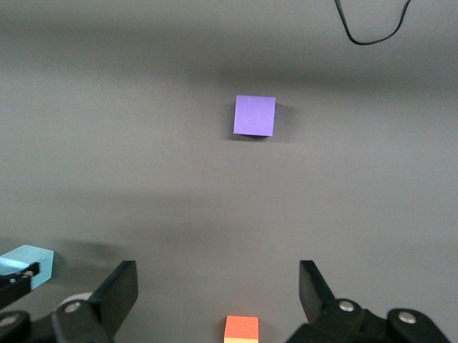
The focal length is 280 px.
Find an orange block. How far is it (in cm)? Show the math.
Location: (241, 329)
Endpoints: (225, 329), (258, 329)
Size in pixels = 258 - 225 = 33 px
Real size: about 6.2 cm
Distance from the camera = focal length * real size / size in pixels = 280 * 6.2 / 33 = 52.6 cm
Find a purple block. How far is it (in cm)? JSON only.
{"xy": [254, 115], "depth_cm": 43.6}
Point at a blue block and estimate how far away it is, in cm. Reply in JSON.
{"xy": [44, 264], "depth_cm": 53.0}
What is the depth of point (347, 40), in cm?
46.6
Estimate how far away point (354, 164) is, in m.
0.490
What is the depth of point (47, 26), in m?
0.500
